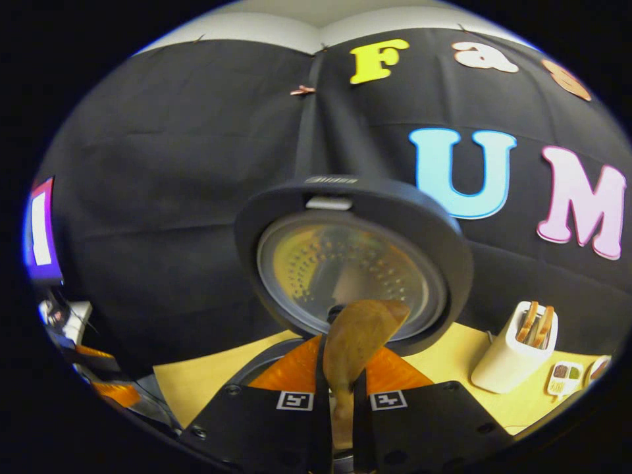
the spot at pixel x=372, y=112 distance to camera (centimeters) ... 63.2
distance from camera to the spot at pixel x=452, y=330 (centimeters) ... 44.8
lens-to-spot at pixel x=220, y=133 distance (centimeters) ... 77.2
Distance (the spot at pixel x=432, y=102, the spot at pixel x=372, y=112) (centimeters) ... 23.3
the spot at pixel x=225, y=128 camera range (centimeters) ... 77.8
